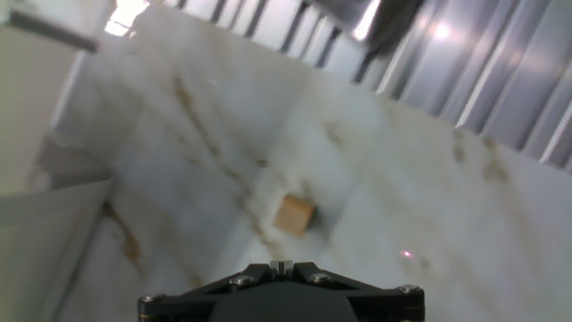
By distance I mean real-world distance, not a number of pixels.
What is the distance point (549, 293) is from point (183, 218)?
1.180 ft

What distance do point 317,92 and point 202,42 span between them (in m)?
0.130

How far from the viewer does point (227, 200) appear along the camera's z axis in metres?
0.419

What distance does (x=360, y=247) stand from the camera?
0.398 meters

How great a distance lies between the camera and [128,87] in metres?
0.431

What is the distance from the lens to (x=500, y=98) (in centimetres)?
37.2

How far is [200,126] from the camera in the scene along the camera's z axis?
1.376 feet

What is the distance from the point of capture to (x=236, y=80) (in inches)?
16.16

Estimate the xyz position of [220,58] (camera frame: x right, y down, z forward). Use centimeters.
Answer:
(-7.0, -10.1, 41.2)

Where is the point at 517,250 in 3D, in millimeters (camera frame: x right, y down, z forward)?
(210, 86, 374)

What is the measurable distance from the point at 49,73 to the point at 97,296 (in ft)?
0.857

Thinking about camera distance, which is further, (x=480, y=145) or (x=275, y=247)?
(x=275, y=247)

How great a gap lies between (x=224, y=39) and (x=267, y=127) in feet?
0.325

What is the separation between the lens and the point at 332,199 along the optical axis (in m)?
0.400

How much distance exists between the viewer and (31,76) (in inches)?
11.37

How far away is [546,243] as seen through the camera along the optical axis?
1.210ft

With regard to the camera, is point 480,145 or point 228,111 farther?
point 228,111

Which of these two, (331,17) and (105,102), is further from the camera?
(105,102)

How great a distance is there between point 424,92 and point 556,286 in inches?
8.42

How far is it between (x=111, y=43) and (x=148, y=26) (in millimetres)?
46

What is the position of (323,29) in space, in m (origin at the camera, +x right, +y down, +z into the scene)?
(0.034, -0.125, 0.396)
